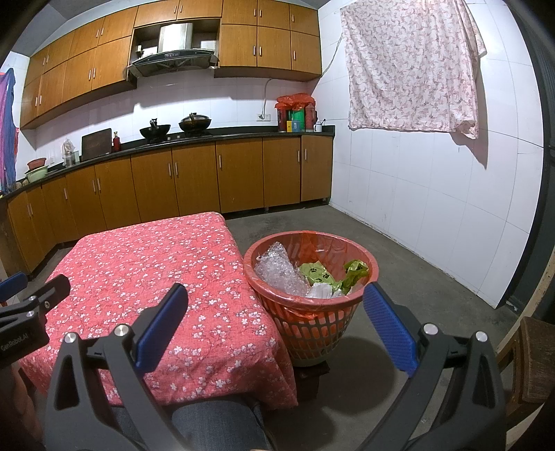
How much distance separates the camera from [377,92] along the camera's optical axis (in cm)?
130.4

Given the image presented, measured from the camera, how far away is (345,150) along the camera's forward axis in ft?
6.084

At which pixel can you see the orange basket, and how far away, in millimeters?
(311,324), 327 millimeters

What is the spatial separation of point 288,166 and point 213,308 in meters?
1.794

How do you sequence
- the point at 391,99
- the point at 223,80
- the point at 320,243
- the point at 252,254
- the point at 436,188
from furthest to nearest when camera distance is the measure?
the point at 223,80 → the point at 391,99 → the point at 436,188 → the point at 320,243 → the point at 252,254

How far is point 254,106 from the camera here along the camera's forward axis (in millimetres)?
2121

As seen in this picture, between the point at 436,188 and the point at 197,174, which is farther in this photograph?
the point at 197,174

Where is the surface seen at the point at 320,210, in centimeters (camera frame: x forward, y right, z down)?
(213.3, 44.9, -16.9)

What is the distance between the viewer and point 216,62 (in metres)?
1.578

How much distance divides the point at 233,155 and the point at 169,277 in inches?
60.87

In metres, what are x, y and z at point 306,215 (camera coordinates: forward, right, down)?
(2.009, 0.285, -0.105)

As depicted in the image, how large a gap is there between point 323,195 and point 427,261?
4.214ft

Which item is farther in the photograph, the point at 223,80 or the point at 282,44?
the point at 223,80

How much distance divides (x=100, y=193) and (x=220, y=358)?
194.3 centimetres

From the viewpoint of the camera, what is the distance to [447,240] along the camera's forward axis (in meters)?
1.025

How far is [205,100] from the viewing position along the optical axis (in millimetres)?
1909

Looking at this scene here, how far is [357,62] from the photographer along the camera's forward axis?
4.467 ft

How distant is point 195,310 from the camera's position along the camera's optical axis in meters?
0.297
